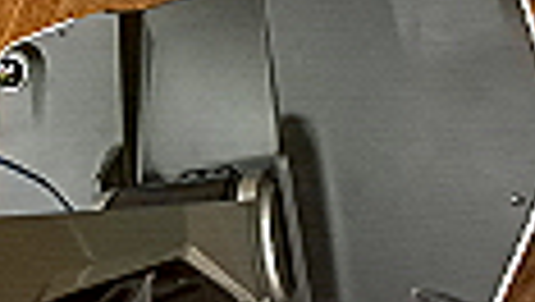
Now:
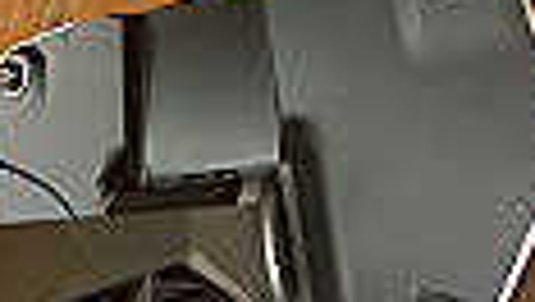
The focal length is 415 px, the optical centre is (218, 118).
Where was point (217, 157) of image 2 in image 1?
[216, 153]
